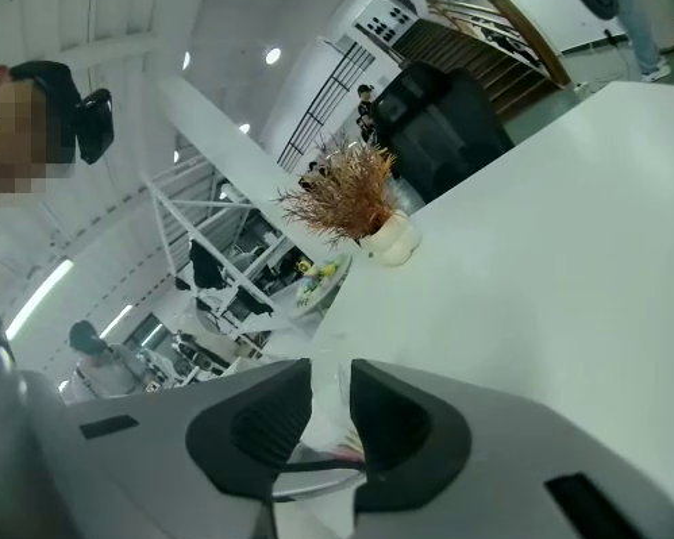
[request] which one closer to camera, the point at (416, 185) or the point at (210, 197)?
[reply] The point at (416, 185) sits closer.
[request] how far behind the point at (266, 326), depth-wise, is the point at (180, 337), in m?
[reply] Just about 1.50 metres.
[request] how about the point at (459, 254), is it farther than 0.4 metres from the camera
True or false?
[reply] False
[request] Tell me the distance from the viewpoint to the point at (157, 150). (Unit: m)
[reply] Roughly 1.49 metres from the viewpoint.
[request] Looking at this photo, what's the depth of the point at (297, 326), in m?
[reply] Somewhere near 1.28 metres.
